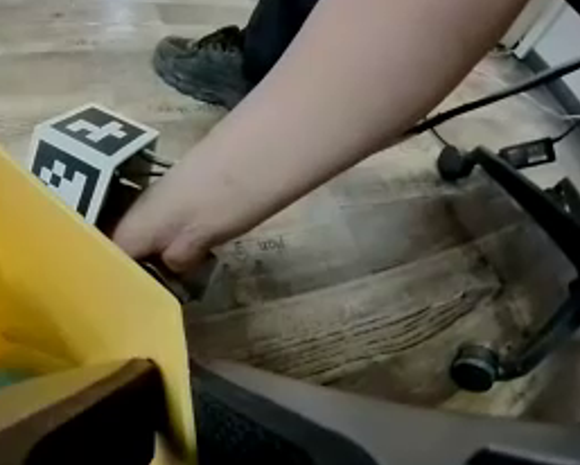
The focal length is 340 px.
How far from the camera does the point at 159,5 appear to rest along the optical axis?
2.148 ft

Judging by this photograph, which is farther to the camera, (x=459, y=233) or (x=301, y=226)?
(x=459, y=233)

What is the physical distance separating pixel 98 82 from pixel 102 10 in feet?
0.876

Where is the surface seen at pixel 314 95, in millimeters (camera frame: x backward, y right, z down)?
(-189, 17, -76)

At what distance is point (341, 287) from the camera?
0.488m

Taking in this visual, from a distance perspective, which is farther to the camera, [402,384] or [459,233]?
[459,233]

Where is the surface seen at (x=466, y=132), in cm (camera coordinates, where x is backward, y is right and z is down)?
(-89.2, 46.8, -24.4)

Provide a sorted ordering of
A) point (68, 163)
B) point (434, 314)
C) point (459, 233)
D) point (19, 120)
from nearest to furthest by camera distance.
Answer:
point (68, 163) < point (19, 120) < point (434, 314) < point (459, 233)

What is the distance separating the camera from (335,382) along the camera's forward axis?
41.8cm

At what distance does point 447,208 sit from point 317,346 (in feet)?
1.367

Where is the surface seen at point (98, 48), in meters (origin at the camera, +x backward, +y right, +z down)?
(-0.506, -0.336, -0.350)

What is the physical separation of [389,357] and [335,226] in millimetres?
197

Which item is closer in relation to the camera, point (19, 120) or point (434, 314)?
point (19, 120)

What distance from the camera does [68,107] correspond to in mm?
420

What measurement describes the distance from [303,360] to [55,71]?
586mm

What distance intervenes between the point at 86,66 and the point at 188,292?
0.483 metres

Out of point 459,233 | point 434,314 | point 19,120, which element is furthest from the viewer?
point 459,233

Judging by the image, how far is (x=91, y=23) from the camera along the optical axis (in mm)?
530

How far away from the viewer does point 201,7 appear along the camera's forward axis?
715 mm

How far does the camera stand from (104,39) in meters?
0.525

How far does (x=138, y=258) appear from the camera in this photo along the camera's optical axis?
22.5cm

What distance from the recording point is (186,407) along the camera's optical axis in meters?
0.091

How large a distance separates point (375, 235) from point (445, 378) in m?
0.232
